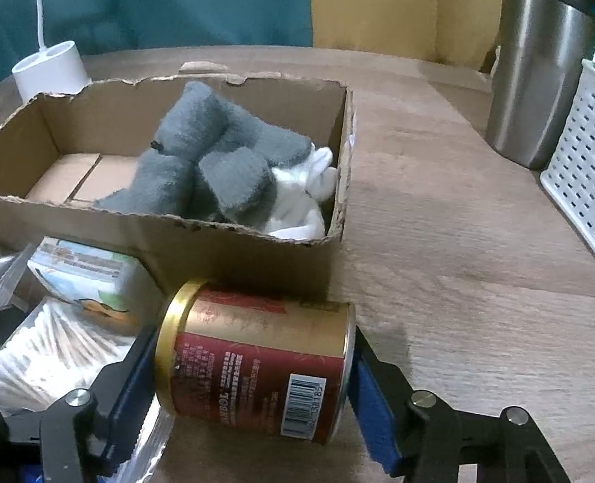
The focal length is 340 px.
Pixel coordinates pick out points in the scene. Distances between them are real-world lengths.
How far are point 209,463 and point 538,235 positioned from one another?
0.810ft

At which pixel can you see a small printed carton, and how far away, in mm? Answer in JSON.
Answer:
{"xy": [88, 278], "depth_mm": 127}

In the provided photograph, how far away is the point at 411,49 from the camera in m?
0.385

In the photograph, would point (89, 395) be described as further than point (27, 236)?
No

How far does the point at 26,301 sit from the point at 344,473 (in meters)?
0.181

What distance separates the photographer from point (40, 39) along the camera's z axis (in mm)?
271

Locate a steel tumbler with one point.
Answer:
[537, 73]

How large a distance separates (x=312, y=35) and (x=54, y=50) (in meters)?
0.339

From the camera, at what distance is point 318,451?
0.127m

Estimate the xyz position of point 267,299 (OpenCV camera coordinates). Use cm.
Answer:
(-1.0, 2.0, 11.4)

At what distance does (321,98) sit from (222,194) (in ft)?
0.296

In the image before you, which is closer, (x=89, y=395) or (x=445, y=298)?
(x=89, y=395)

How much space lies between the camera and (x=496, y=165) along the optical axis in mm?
250

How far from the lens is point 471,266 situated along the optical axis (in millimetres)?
187

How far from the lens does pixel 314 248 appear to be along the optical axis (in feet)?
0.384

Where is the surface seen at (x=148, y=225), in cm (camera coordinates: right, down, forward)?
(-5.6, -0.6, 11.9)

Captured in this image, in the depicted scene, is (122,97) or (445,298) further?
(122,97)

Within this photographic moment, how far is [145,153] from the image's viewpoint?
18.1 cm

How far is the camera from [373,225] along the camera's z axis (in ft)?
0.682
